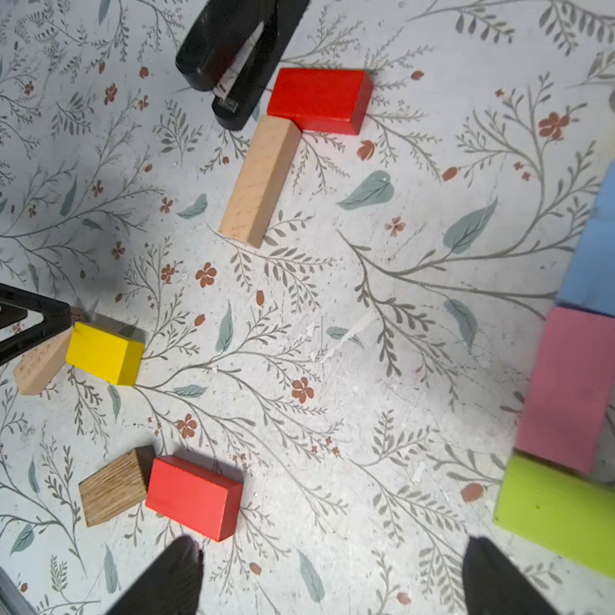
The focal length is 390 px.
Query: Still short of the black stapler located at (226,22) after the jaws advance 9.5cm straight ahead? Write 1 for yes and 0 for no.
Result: 1
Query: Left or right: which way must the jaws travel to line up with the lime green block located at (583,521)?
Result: Right
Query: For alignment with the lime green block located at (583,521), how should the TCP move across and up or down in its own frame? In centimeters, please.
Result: 9.9cm right, 4.3cm down
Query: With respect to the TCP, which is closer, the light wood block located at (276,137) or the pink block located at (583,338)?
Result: The pink block
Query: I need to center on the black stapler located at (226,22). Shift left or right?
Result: Left
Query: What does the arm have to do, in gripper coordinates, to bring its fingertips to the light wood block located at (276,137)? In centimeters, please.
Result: 3.8cm left, 8.5cm up, 20.2cm forward
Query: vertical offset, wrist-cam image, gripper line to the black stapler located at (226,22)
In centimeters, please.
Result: 14.1cm up
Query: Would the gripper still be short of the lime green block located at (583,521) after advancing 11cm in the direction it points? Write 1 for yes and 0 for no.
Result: 0
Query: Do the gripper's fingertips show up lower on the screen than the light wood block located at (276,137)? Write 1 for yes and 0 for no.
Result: 1
